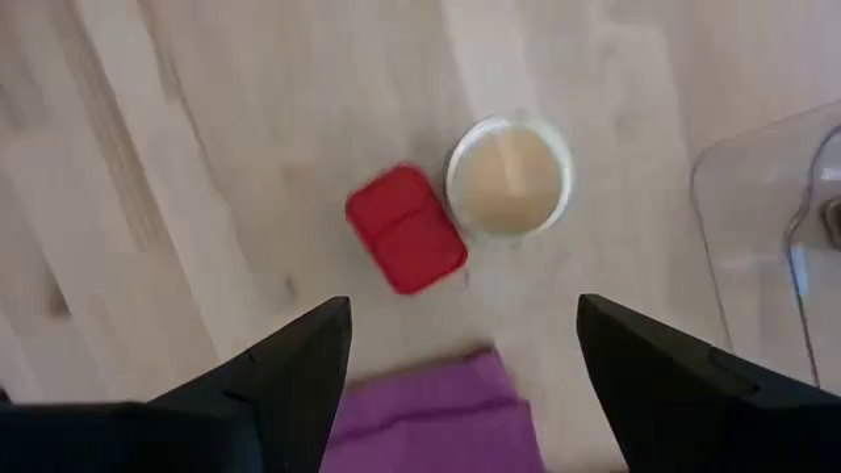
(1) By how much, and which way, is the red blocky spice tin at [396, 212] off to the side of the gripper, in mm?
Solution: 24 to the left
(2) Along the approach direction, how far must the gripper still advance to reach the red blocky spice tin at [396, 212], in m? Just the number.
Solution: 0.119
